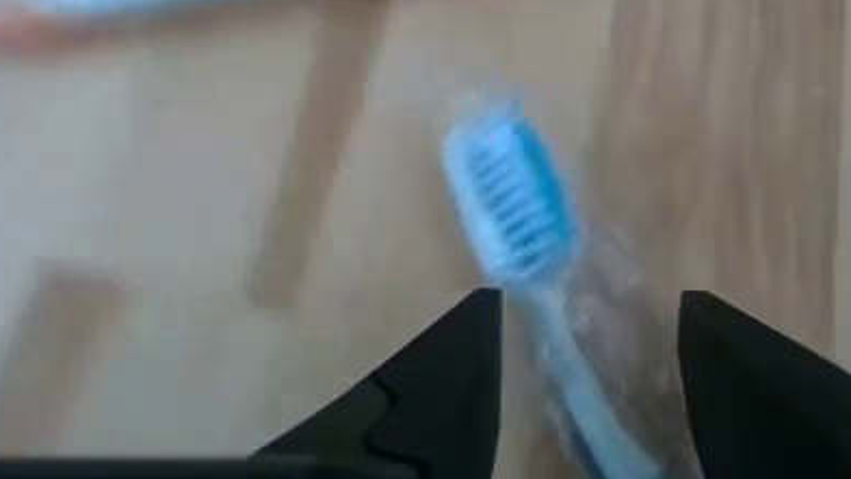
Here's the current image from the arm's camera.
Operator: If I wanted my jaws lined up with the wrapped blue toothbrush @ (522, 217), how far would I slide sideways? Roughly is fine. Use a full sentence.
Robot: The sideways correction needed to align the end effector with the wrapped blue toothbrush @ (522, 217) is 1 cm to the left.
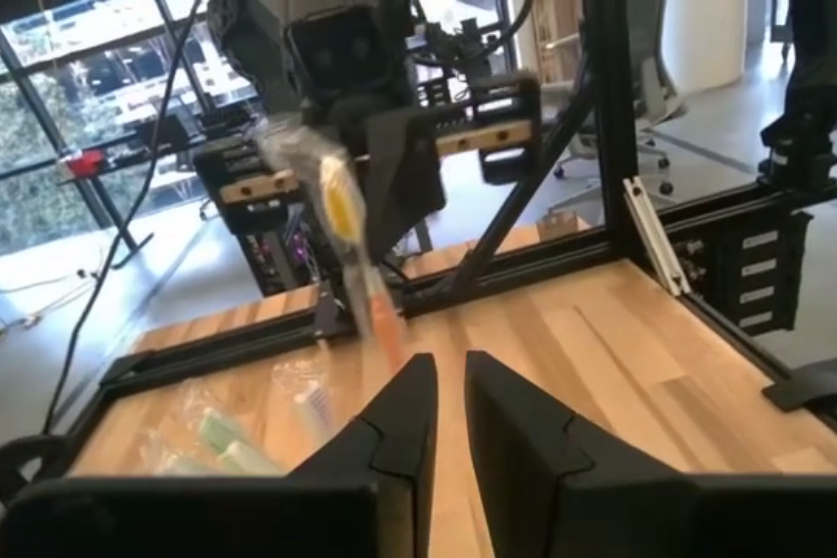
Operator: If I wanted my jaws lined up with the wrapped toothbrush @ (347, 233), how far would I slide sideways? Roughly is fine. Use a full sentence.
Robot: The sideways correction needed to align the end effector with the wrapped toothbrush @ (347, 233) is 3 cm to the left.
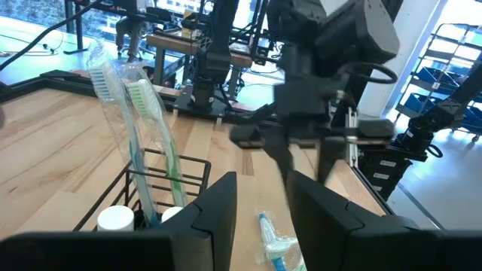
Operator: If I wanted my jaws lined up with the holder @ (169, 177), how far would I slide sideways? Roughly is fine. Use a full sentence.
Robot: The sideways correction needed to align the end effector with the holder @ (169, 177) is 7 cm to the left.
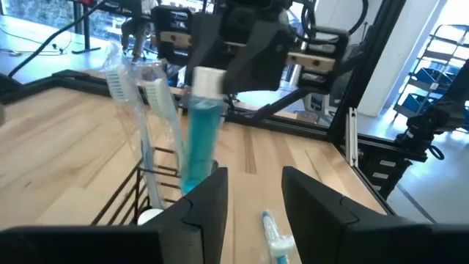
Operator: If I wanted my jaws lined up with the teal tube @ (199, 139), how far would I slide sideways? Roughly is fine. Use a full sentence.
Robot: The sideways correction needed to align the end effector with the teal tube @ (199, 139) is 4 cm to the left.
